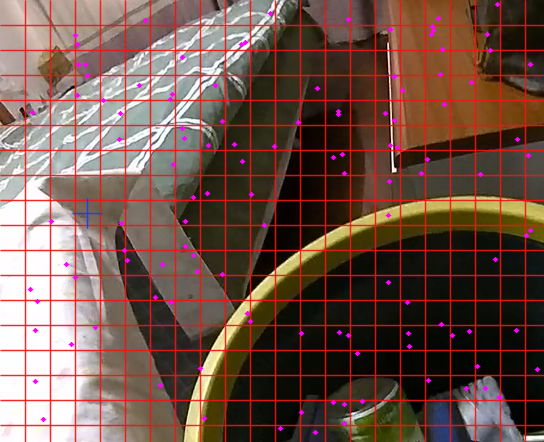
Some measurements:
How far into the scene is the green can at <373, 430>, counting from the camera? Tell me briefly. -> 24.6 cm from the camera.
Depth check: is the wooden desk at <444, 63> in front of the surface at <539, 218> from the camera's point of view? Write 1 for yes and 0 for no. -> 0
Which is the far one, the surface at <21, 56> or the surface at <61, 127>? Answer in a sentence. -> The surface at <21, 56> lies farther out.
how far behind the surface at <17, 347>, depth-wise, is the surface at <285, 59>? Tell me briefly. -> 132.9 cm, approximately.
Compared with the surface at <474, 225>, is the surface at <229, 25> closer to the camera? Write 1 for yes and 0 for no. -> 0
